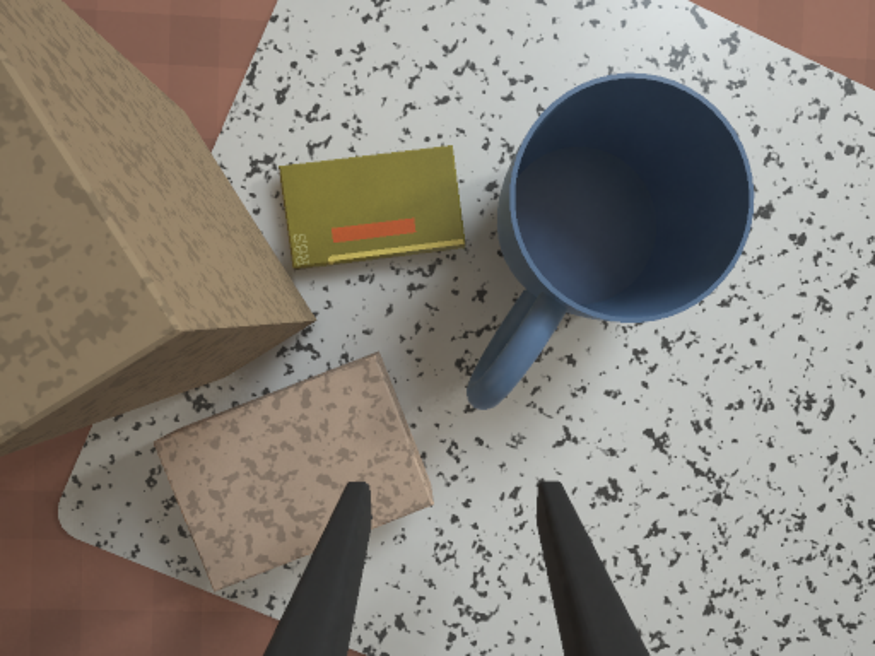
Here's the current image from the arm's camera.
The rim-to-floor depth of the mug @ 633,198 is 5cm.
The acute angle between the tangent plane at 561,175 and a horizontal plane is 0°.
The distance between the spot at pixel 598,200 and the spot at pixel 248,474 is 16cm.
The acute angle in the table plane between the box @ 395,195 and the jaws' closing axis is 7°.
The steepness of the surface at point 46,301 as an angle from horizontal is 0°.
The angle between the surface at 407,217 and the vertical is 90°.
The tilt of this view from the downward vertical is 3°.
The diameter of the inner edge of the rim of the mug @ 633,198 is 7cm.
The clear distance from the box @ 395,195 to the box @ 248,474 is 3cm.
